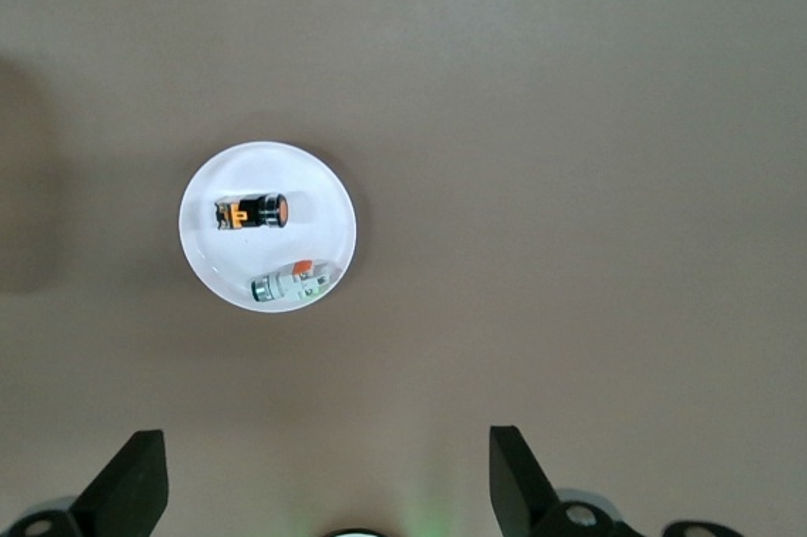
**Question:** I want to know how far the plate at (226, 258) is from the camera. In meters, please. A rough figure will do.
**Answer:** 0.59 m

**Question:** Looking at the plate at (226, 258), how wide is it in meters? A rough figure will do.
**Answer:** 0.18 m

